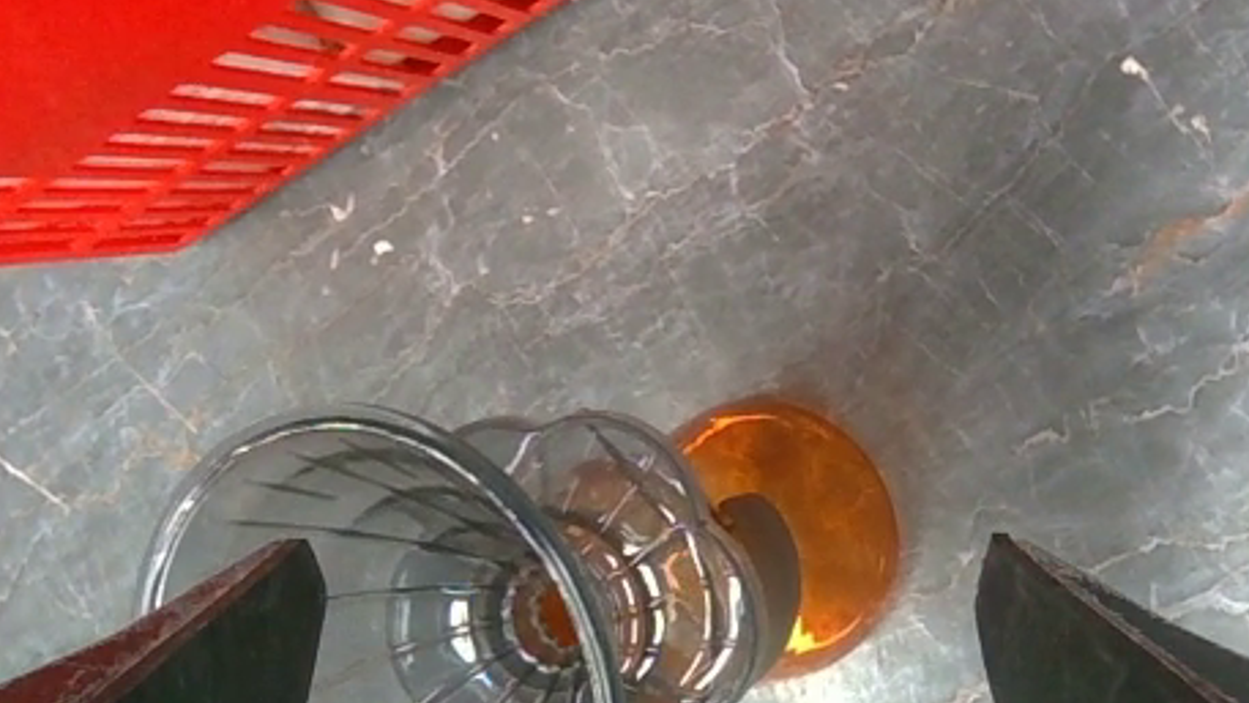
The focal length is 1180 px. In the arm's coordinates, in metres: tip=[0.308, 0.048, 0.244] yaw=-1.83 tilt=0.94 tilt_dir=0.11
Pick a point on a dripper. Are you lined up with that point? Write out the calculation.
Dripper: pixel (381, 701)
Spot straight below the gripper: (984, 461)
Offset right in the picture ~ -0.098 m
Offset up in the picture ~ -0.045 m
Picture right, in the arm's axes = (cos(yaw), sin(yaw)) = (cos(-1.83), sin(-1.83)) = (-0.256, -0.967)
Picture up, in the arm's axes = (-sin(yaw), cos(yaw)) = (0.967, -0.256)
Move = offset right * picture right + offset up * picture up = -0.098 * (-0.256, -0.967) + (-0.045) * (0.967, -0.256) = (-0.018, 0.106) m
Target = tip + move = (0.308, 0.048) + (-0.018, 0.106) = (0.290, 0.154) m
Length of the move = sqrt((-0.018)**2 + 0.106**2) = 0.108 m
Lined up (within 0.02 m)? 0.108 >= 0.02, so no
